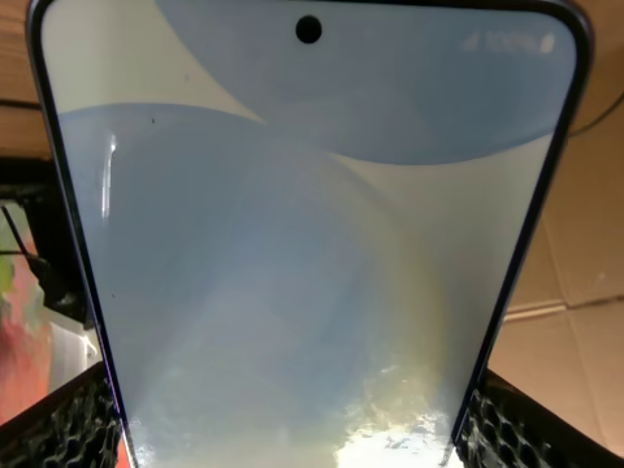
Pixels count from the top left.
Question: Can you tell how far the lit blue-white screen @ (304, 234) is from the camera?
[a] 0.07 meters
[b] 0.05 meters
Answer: a

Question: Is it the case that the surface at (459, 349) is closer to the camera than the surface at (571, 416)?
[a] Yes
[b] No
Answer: a

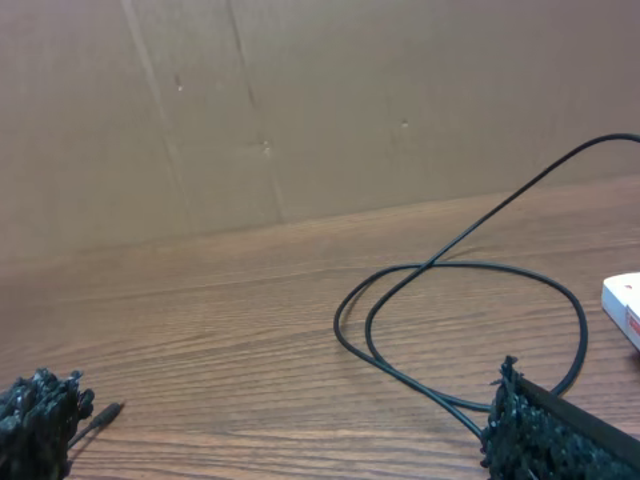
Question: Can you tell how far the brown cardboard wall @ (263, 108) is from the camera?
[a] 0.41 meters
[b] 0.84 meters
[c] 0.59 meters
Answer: c

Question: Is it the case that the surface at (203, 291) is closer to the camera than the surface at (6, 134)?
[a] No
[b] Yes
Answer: b

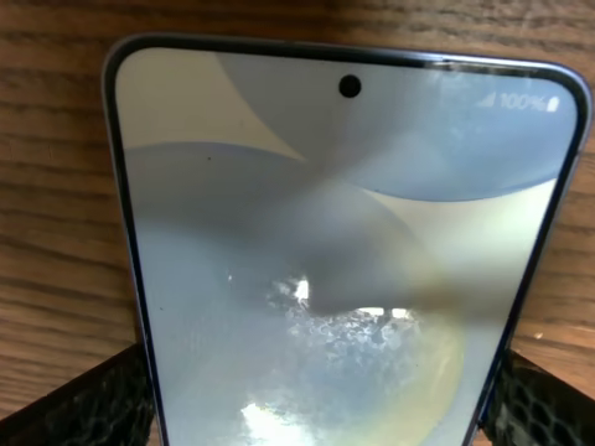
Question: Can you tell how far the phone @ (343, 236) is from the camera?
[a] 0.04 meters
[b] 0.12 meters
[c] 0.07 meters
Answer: c

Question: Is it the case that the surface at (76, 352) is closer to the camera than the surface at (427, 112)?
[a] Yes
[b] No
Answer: b

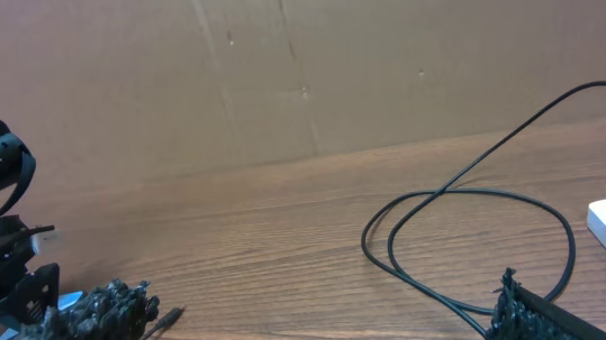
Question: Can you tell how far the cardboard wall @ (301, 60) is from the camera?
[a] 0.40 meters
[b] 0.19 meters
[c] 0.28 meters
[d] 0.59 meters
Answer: d

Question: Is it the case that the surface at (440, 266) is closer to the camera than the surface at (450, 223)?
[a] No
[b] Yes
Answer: b

